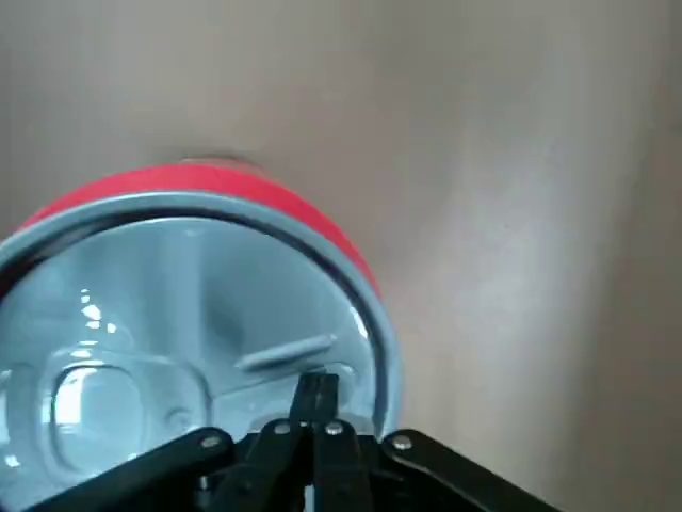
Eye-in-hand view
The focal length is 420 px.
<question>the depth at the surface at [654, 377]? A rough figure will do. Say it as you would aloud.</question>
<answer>fifty centimetres</answer>
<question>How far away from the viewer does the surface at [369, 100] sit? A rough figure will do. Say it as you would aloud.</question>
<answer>thirty-five centimetres</answer>
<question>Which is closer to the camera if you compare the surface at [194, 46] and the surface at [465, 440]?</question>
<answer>the surface at [194, 46]</answer>
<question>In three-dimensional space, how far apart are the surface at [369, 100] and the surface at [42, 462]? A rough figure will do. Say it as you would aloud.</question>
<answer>thirty-two centimetres</answer>
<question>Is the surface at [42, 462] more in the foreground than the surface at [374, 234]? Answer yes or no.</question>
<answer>yes</answer>
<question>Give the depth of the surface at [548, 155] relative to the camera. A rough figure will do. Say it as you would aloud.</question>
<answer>forty centimetres</answer>
